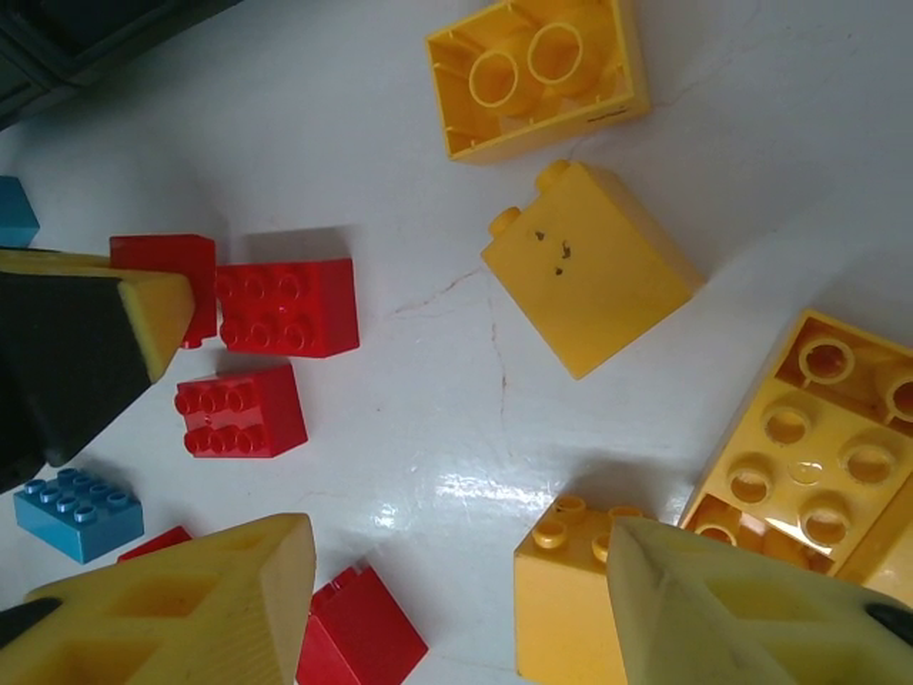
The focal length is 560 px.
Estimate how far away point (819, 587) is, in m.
0.068
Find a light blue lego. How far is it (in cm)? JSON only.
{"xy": [77, 513], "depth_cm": 27.2}
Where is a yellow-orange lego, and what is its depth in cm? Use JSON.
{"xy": [562, 610], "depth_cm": 14.3}
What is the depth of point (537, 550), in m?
0.147
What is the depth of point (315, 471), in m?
0.223
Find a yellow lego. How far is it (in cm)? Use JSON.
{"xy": [588, 264], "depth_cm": 12.3}
